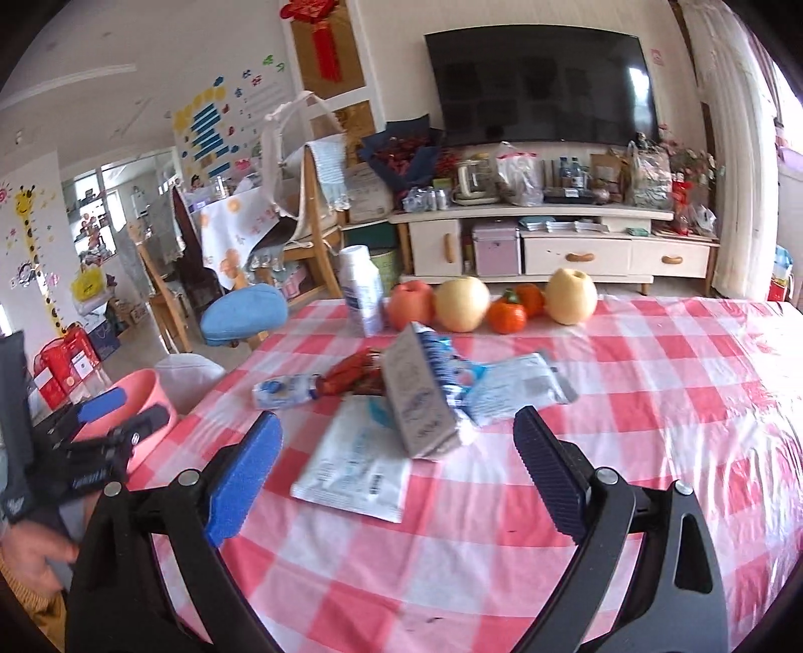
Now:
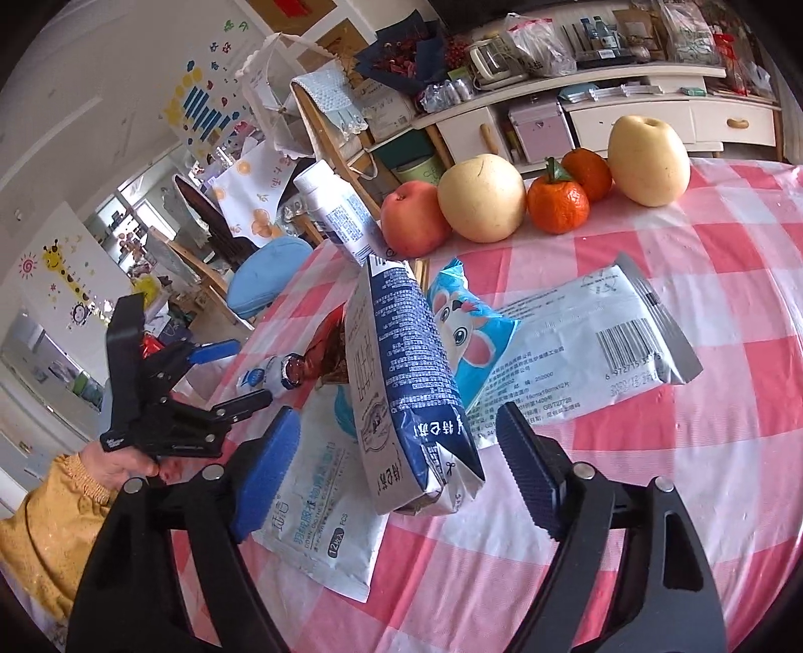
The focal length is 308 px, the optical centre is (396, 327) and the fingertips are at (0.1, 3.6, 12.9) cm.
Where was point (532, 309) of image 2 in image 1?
[490, 367]
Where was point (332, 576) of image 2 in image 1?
[373, 508]
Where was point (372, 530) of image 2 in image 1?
[402, 475]
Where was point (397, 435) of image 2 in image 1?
[443, 403]
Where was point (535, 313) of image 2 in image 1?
[492, 369]
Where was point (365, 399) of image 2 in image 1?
[410, 393]
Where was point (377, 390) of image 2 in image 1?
[422, 385]
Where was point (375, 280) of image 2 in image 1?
[418, 335]
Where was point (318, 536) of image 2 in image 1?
[361, 482]
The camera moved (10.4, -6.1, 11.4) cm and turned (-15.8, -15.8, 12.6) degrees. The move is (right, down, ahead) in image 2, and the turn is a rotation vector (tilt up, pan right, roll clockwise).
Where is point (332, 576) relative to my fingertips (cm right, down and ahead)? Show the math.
In image 1: (373, 508)
Lens distortion: too large to triangulate
Depth ~ 12.4 cm
Right of the camera ~ -3.5 cm
Down from the camera ~ 13.5 cm
Offset = (right, down, depth) - fingertips = (-3.5, 13.5, 12.4) - (0.1, 3.6, 12.9) = (-3.6, 9.9, -0.5) cm
Between the fingers? no
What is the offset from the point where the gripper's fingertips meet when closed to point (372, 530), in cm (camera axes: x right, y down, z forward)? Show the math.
In image 1: (402, 475)
Lens distortion: too large to triangulate
Depth ~ 13.5 cm
Right of the camera ~ -1.3 cm
Down from the camera ~ 10.6 cm
Offset = (right, down, depth) - fingertips = (-1.3, 10.6, 13.5) - (0.1, 3.6, 12.9) = (-1.4, 7.0, 0.6) cm
Between the fingers? no
